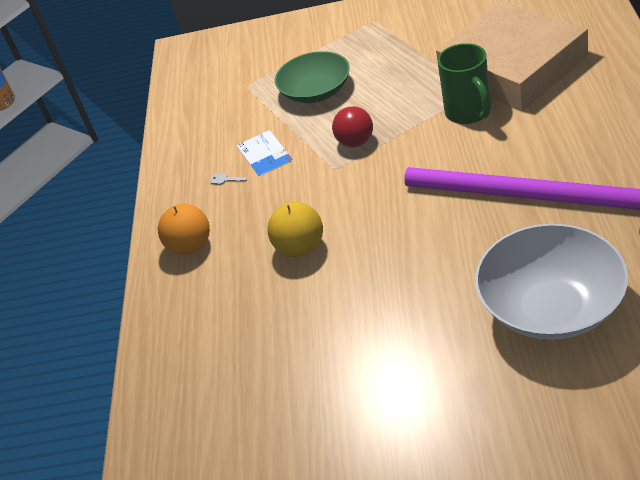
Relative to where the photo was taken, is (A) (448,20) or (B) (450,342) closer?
(B) (450,342)

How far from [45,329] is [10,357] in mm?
105

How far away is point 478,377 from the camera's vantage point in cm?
101.9

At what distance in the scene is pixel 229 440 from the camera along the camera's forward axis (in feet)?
3.363

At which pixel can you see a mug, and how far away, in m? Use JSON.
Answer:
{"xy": [464, 85], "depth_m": 1.275}

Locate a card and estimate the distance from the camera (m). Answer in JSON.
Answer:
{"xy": [264, 153], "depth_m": 1.363}

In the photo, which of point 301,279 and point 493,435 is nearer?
point 493,435

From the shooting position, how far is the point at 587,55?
1369mm

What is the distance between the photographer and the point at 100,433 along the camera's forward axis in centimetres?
207.5

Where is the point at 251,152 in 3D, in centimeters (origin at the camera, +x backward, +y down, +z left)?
(-137.1, -12.5, 9.8)

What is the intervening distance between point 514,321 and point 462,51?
435 millimetres

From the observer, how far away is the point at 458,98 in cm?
129.3

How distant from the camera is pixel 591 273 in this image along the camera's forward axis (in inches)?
42.10

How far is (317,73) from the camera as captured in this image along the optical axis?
1467mm

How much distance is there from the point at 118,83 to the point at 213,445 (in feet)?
7.299

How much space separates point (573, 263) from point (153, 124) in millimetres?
697

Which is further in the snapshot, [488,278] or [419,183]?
[419,183]

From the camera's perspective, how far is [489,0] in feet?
5.013

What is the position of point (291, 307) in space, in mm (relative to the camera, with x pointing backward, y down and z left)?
(-1144, 81, 34)
